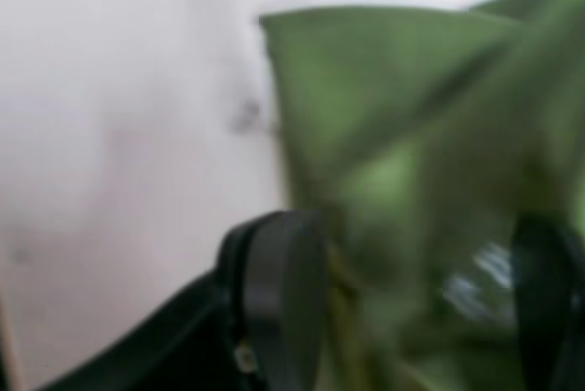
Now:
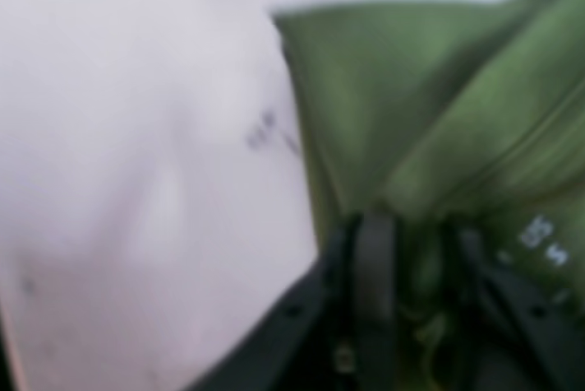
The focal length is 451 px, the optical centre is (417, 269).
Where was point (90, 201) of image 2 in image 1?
[82, 179]
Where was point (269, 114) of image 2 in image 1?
[253, 104]
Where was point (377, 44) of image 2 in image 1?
[346, 42]
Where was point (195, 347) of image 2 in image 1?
hidden
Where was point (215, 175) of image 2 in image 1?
[198, 158]
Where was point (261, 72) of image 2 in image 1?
[242, 65]
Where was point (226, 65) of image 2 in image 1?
[210, 58]
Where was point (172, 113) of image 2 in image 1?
[159, 100]
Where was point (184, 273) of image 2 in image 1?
[169, 246]
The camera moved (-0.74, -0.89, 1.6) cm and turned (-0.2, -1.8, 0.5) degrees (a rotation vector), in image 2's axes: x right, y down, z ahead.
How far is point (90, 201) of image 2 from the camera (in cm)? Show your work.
Match in image 1: (82, 179)
Lens distortion: small
Corrected for the turn = (82, 179) rotated by (0.2, 1.8, -0.5) degrees = (103, 182)
Disparity in y = 182 − 201 = -19 px
Pixels from centre = 182 − 269 = -87 px
Depth = (focal length × move down − pixels from centre × move ahead) / disparity = (451 × (-0.89) − (-87) × 1.6) / (-19) = (-401.39 − (-139.2)) / (-19) = -262.19 / (-19) = 13.8 cm
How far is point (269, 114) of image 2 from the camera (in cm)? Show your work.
Match in image 1: (253, 104)
Lens distortion: small
Corrected for the turn = (253, 104) rotated by (0.2, 1.8, -0.5) degrees = (267, 105)
Disparity in y = 105 − 114 = -9 px, too small to triangulate
Depth by eye ≈ 14.8 cm
